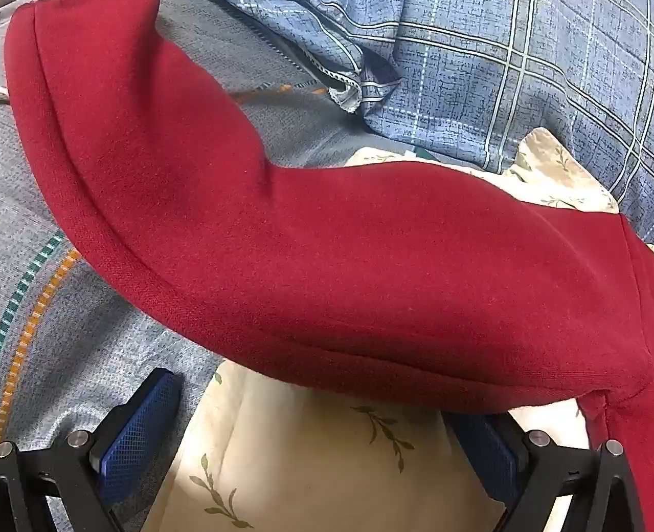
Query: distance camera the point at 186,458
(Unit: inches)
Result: Roughly 3.1 inches.
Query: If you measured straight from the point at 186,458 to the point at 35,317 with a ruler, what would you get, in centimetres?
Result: Roughly 6.5 centimetres.
